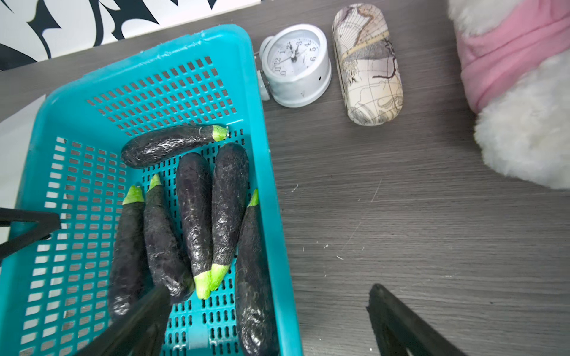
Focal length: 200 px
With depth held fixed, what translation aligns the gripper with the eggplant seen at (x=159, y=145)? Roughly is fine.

Left 6 inches, up 0 inches.

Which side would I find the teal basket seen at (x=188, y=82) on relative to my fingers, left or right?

Left.

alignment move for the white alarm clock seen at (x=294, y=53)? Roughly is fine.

Right 1 inch, up 4 inches.

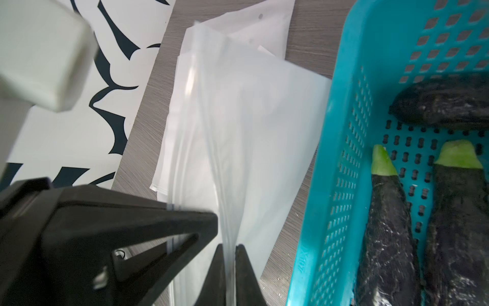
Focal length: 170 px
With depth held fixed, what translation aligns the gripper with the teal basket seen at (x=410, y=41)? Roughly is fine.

Right 5 inches, up 4 inches.

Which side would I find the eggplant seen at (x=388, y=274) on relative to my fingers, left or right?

Right.

